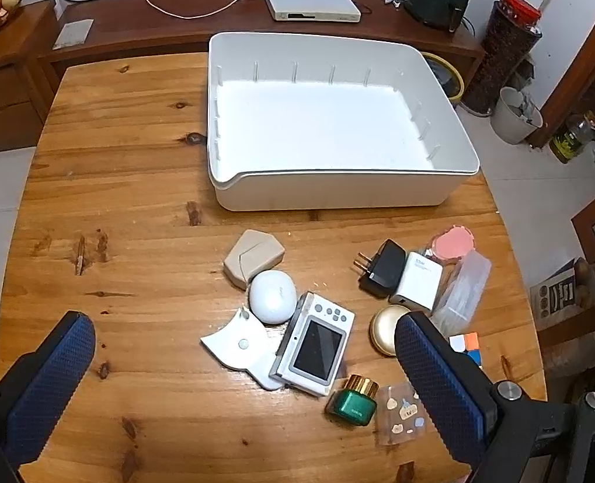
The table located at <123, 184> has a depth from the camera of 0.383 meters.
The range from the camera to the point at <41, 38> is 0.832 meters.
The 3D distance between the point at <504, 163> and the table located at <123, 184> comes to 1.595 meters.
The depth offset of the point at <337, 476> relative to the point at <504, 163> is -1.142 meters.
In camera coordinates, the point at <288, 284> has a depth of 0.345 meters.
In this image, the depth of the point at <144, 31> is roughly 0.943 meters.
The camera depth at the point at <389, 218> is 0.424 meters.
